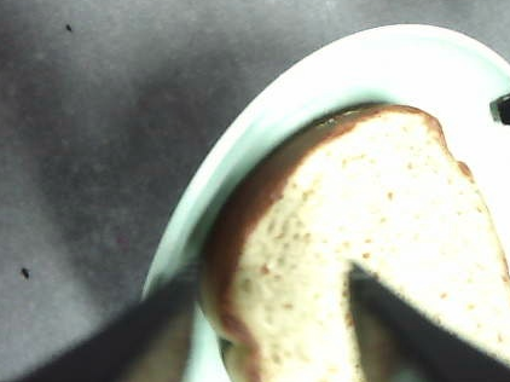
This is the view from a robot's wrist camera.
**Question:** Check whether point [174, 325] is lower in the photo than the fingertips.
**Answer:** Yes.

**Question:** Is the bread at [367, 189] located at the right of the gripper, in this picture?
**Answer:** Yes

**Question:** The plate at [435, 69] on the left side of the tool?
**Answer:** No

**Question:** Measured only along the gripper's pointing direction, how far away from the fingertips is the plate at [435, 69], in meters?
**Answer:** Approx. 0.049 m.

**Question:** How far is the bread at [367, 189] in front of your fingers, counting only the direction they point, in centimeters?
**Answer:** The bread at [367, 189] is 1.2 cm ahead.

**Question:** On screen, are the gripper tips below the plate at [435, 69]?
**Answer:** Yes.

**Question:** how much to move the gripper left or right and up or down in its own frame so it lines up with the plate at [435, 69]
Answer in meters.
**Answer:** Shift 0.049 m right and 0.041 m up.

